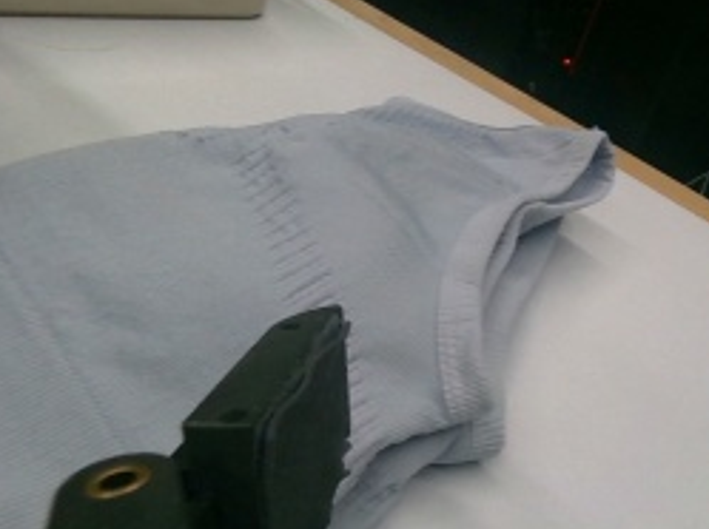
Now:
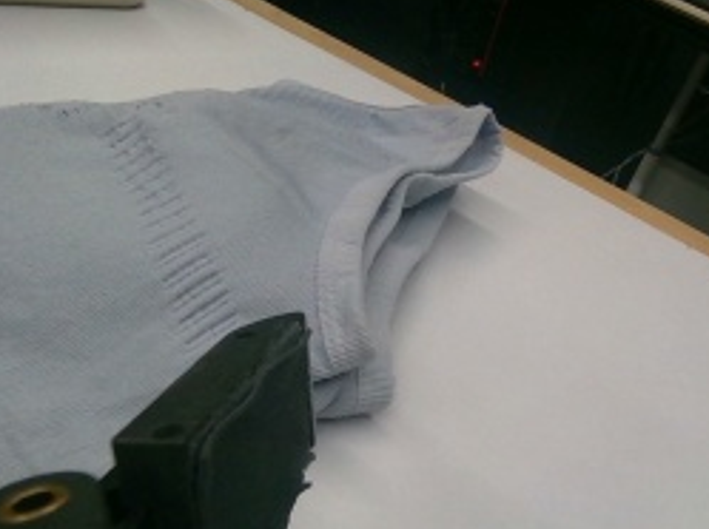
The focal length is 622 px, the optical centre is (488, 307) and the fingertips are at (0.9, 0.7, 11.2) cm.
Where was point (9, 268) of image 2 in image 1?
[151, 304]
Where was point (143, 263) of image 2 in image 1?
[272, 302]
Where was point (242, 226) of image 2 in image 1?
[365, 264]
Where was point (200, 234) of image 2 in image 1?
[326, 272]
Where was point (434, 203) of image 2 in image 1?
[543, 230]
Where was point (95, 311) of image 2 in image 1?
[226, 350]
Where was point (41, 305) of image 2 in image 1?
[178, 343]
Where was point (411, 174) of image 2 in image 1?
[526, 204]
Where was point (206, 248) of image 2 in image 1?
[332, 288]
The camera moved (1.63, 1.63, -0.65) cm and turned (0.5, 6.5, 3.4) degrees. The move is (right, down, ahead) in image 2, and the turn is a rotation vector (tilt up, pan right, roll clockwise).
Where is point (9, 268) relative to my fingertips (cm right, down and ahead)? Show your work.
Match in image 1: (151, 304)
Lens distortion: small
Without the rotation = (151, 304) rotated by (-0.5, -6.5, -3.4) degrees = (54, 333)
Shift in y = 333 - 268 = 65 px
Pixels from centre = 333 - 307 = 26 px
Depth = (focal length × move down - pixels from centre × move ahead) / shift = (622 × 1.63 - 26 × (-0.65)) / 65 = (1013.86 - (-16.9)) / 65 = 1030.76 / 65 = 15.9 cm
Right of the camera = (x - centre x) × depth / focal length = (9 - 488) × 15.9 / 622 = -12.2 cm
Down from the camera = (y - centre y) × depth / focal length = (268 - 307) × 15.9 / 622 = -1.0 cm
Offset = (right, down, depth) - fingertips = (-12.2, -1.0, 15.9) - (0.9, 0.7, 11.2) = (-13.1, -1.7, 4.7) cm
Is that point where the fingertips would close? no
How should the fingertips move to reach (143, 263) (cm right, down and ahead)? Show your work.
Match in image 1: (272, 302)
Lens distortion: small
Without the rotation = (272, 302) rotated by (-0.5, -6.5, -3.4) degrees = (190, 323)
Shift in y = 323 - 263 = 60 px
Pixels from centre = 323 - 307 = 16 px
Depth = (focal length × move down - pixels from centre × move ahead) / shift = (622 × 1.63 - 16 × (-0.65)) / 60 = (1013.86 - (-10.4)) / 60 = 1024.26 / 60 = 17.1 cm
Right of the camera = (x - centre x) × depth / focal length = (143 - 488) × 17.1 / 622 = -9.5 cm
Down from the camera = (y - centre y) × depth / focal length = (263 - 307) × 17.1 / 622 = -1.2 cm
Offset = (right, down, depth) - fingertips = (-9.5, -1.2, 17.1) - (0.9, 0.7, 11.2) = (-10.4, -1.9, 5.9) cm
Is that point where the fingertips would close? no
